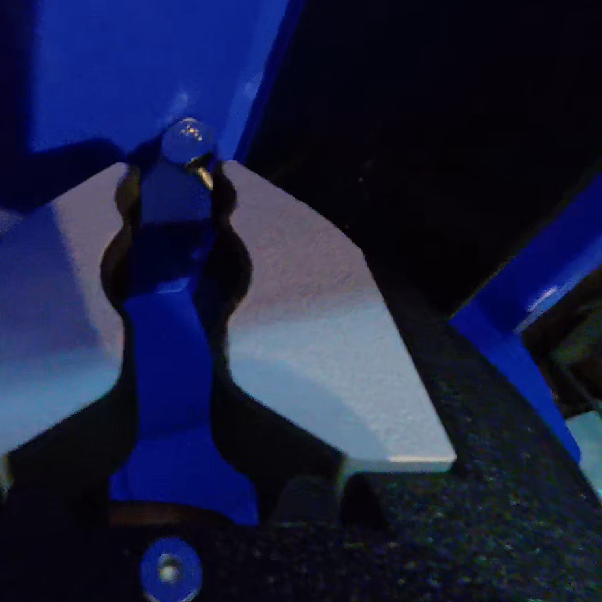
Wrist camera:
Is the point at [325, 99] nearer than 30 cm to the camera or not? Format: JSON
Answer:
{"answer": true}
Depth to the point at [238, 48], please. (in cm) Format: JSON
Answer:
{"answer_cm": 12.7}
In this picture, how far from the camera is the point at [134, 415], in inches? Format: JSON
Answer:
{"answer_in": 3.1}
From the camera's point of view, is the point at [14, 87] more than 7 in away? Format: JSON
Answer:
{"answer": false}
